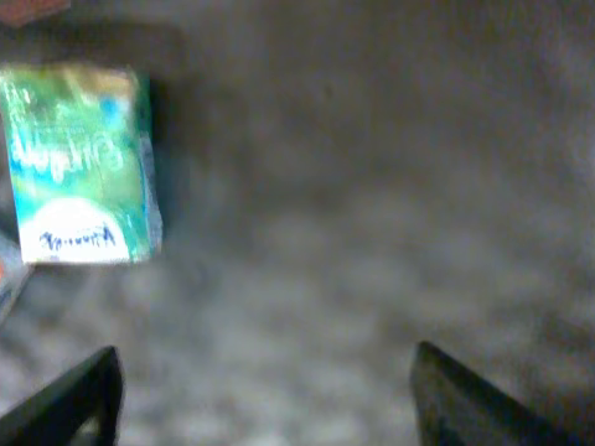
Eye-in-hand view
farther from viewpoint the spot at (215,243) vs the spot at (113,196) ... the spot at (215,243)
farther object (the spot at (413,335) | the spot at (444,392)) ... the spot at (413,335)
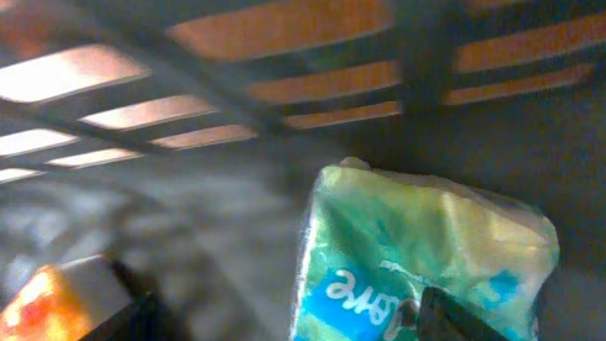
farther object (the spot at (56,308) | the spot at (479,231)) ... the spot at (56,308)
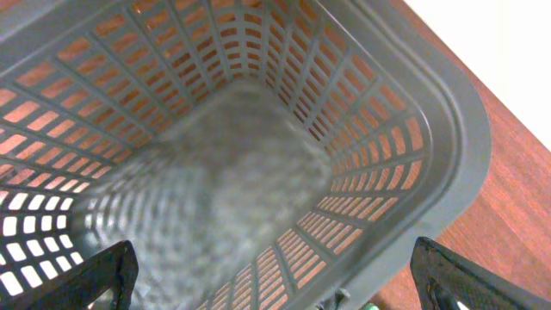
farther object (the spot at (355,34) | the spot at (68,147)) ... the spot at (68,147)
